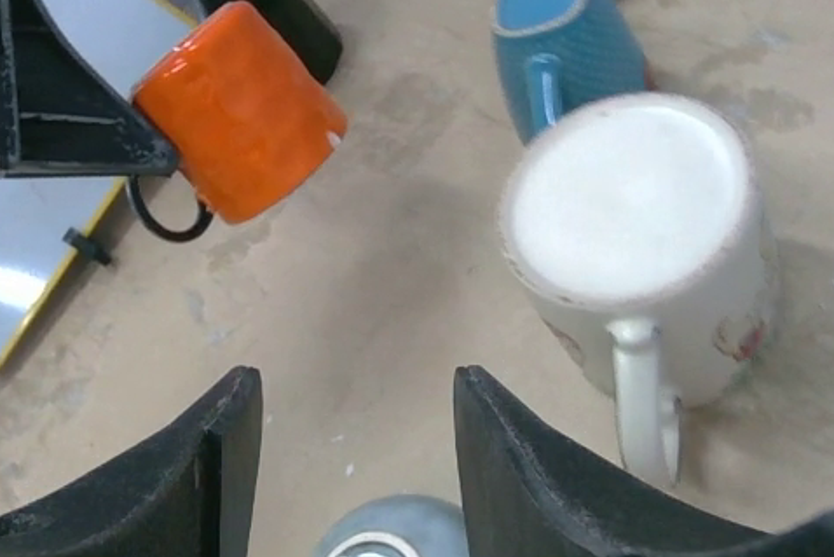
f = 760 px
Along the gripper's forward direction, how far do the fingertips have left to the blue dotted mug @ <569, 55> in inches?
~9.6 inches
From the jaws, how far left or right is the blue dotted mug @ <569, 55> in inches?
4.0 inches to the right
